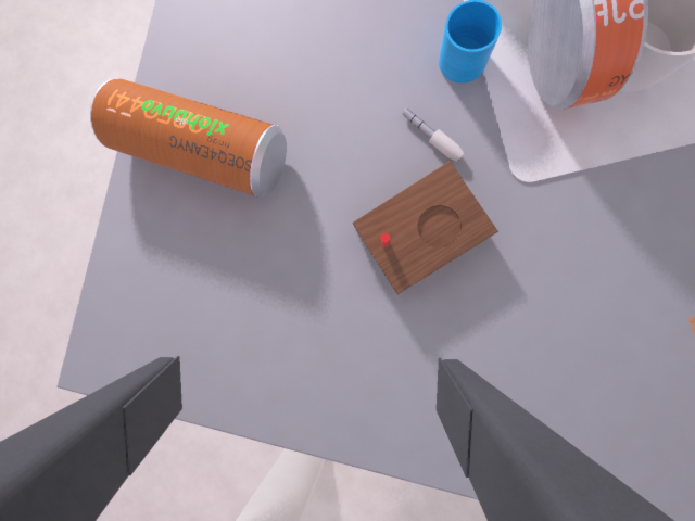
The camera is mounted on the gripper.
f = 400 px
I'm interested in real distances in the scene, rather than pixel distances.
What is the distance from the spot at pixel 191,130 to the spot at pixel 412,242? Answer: 16.8 centimeters.
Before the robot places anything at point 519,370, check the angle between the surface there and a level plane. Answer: 0 deg.
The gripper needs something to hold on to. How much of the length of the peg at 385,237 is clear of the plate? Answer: 2.5 centimeters.
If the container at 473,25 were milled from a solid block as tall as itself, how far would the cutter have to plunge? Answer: 3.7 centimeters.
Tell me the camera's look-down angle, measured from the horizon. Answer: 82 deg.
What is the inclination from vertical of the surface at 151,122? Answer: 82 deg.
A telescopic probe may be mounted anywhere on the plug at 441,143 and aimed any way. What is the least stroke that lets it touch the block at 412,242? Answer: 0.8 centimeters.
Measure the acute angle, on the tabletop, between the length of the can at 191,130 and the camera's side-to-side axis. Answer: 19 deg.
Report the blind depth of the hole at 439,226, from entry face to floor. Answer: 0.3 centimeters.
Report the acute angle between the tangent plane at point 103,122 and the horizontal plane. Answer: 30 deg.
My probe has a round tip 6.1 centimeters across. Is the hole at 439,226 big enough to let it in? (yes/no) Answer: No.
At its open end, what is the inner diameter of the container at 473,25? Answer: 3.4 centimeters.
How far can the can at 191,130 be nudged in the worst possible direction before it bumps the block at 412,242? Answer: 6.8 centimeters.
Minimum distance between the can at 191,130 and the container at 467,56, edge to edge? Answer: 12.9 centimeters.
